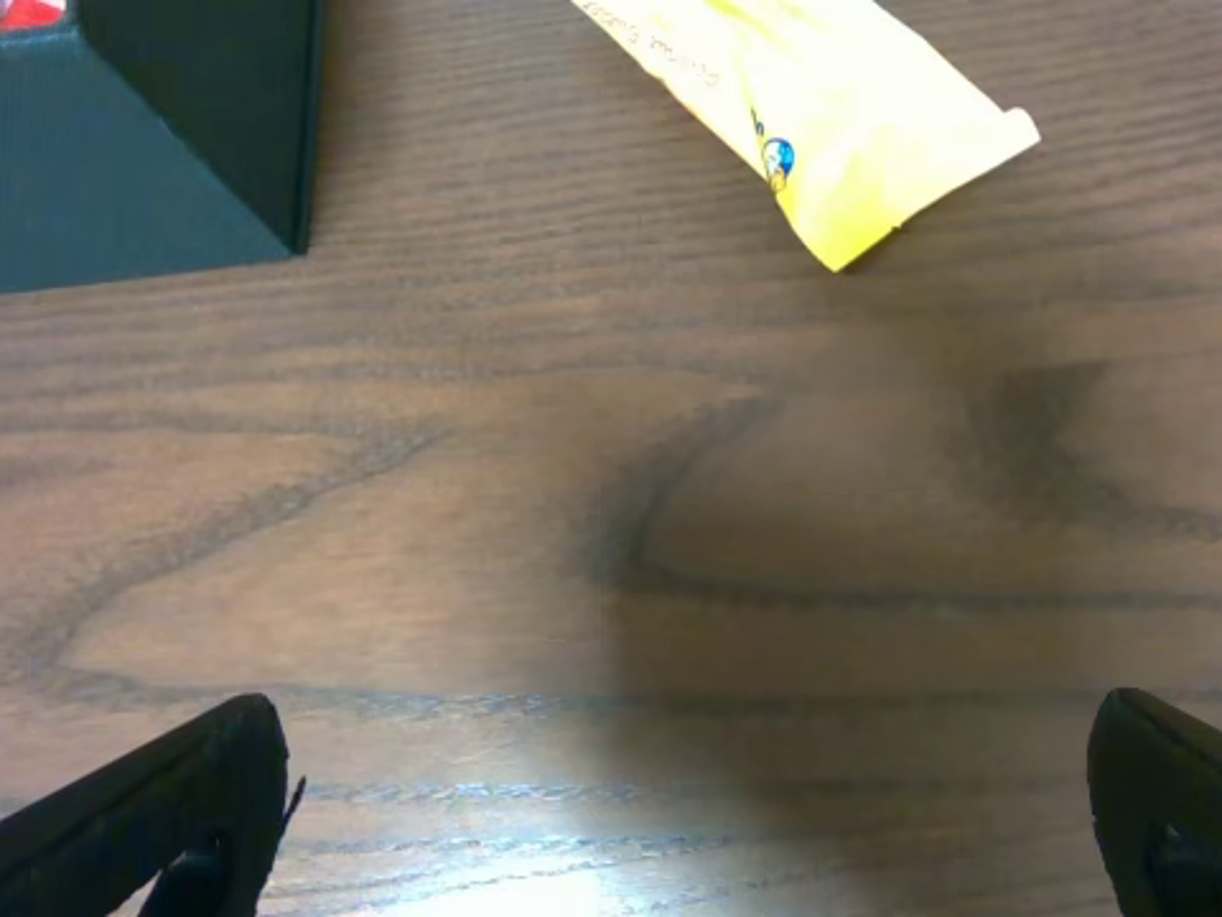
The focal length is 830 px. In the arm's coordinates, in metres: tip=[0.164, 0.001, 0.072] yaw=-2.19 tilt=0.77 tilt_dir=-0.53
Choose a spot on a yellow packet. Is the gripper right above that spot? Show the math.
Yellow packet: pixel (810, 77)
Spot straight below the gripper: (709, 752)
Error right in the image: about 0.026 m
Error up in the image: about 0.148 m
Image right, in the arm's axes = (cos(yaw), sin(yaw)) = (cos(-2.19), sin(-2.19)) = (-0.580, -0.814)
Image up, in the arm's axes = (-sin(yaw), cos(yaw)) = (0.814, -0.580)
Move = error right * image right + error up * image up = 0.026 * (-0.580, -0.814) + 0.148 * (0.814, -0.580) = (0.105, -0.107) m
Goal = tip + move = (0.164, 0.001) + (0.105, -0.107) = (0.269, -0.106) m
Length of the move = sqrt(0.105^2 + (-0.107)^2) = 0.150 m
Lined up (within 0.02 m)? 0.150 >= 0.02, so no
